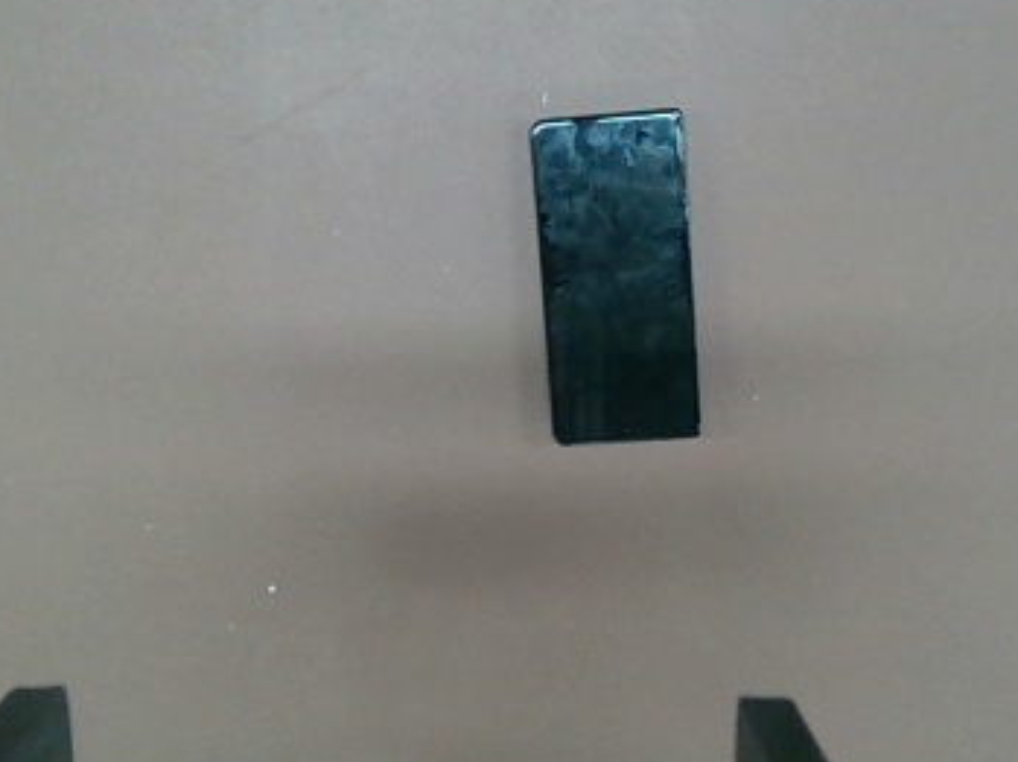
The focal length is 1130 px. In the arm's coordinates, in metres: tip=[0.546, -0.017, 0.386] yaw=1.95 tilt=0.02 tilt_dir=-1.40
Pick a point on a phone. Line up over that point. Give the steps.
Phone: at (608, 173)
Where the gripper would land: (477, 345)
Error right in the image ≈ 0.063 m
Error up in the image ≈ 0.082 m
Image right, in the arm's axes = (cos(yaw), sin(yaw)) = (cos(1.95), sin(1.95)) = (-0.370, 0.929)
Image up, in the arm's axes = (-sin(yaw), cos(yaw)) = (-0.929, -0.370)
Move = error right * image right + error up * image up = 0.063 * (-0.370, 0.929) + 0.082 * (-0.929, -0.370) = (-0.099, 0.028) m
Goal = tip + move = (0.546, -0.017) + (-0.099, 0.028) = (0.447, 0.011) m
Length of the move = sqrt((-0.099)^2 + 0.028^2) = 0.103 m
Lined up before moving (within 0.02 m)? 0.103 >= 0.02, so no
